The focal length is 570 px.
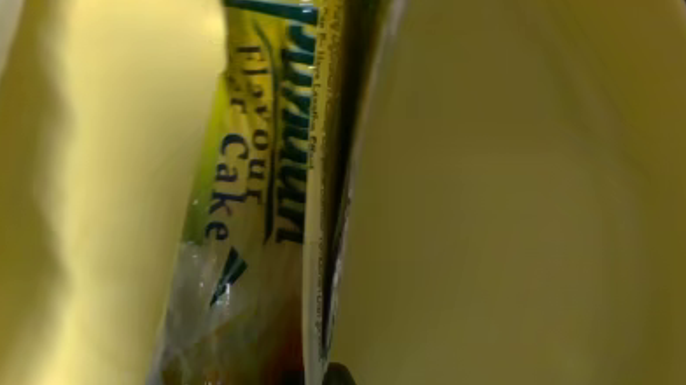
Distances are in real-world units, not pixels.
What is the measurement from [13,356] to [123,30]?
0.194ft

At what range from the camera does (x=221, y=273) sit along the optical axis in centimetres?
8.8

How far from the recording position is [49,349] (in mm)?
94

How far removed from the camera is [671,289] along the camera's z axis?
0.098 metres

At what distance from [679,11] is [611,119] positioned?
19mm

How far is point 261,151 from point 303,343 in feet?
0.101

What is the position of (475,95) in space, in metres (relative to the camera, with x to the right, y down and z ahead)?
(0.023, -0.017, 0.102)

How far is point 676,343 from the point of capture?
0.098m

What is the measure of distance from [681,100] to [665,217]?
19 mm

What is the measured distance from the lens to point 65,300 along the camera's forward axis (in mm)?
95

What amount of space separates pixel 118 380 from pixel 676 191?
99mm

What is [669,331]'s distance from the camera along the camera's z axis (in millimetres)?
98

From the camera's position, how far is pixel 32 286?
0.094 meters

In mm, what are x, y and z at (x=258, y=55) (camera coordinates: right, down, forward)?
(-14, -22, 90)

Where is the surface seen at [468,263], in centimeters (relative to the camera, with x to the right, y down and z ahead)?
(2.2, 1.3, 10.2)

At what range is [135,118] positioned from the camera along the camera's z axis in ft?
0.320

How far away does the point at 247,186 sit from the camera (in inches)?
3.48

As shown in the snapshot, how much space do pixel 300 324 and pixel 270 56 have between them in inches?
1.67
